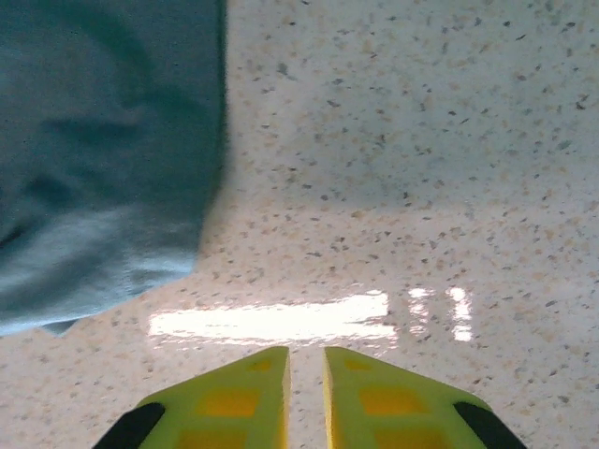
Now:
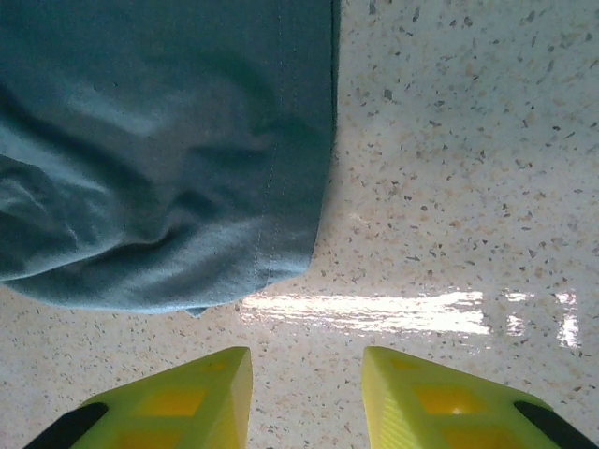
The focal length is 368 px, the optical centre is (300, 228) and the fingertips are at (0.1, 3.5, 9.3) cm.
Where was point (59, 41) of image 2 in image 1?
out of view
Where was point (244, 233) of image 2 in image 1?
[110, 225]
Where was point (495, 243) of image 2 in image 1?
[397, 235]
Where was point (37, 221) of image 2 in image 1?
out of view
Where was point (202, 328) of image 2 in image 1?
[70, 351]
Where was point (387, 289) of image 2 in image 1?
[287, 290]
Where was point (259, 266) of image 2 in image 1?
[131, 266]
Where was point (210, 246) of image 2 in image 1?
[65, 243]
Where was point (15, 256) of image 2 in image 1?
out of view
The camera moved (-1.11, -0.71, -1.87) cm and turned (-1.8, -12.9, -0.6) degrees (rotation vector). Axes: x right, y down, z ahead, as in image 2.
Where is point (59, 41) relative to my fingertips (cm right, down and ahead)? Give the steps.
Same point in image 1: out of view, so can't triangulate
Depth ≈ 17.3 cm
Right of the camera ≈ -11.5 cm
Down from the camera ≈ -8.9 cm
From the fingertips = (right, down, depth) − fingertips = (-11.5, -8.9, 17.3) − (0.1, 3.5, 9.3) = (-11.6, -12.4, 8.0) cm
Between the fingers? no
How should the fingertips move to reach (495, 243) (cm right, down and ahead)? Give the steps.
Same point in image 1: (397, 235)
Lens distortion: small
With the camera's turn undone = (397, 235) rotated by (1.8, 12.9, 0.6) degrees = (493, 225)
Disparity in y = 225 − 243 = -18 px
Pixels from centre = 225 − 228 = -3 px
Depth = (focal length × move down − pixels from centre × move ahead) ÷ disparity = (368 × (-0.71) − (-3) × (-1.87)) ÷ (-18) = (-261.28 − 5.61) ÷ (-18) = -266.89 ÷ (-18) = 14.8 cm
Right of the camera = (x − centre x) × depth ÷ focal length = (495 − 300) × 14.8 ÷ 368 = 7.8 cm
Down from the camera = (y − centre y) × depth ÷ focal length = (243 − 228) × 14.8 ÷ 368 = 0.6 cm
From the fingertips = (right, down, depth) − fingertips = (7.8, 0.6, 14.8) − (0.1, 3.5, 9.3) = (7.7, -2.9, 5.5) cm
Between the fingers? no
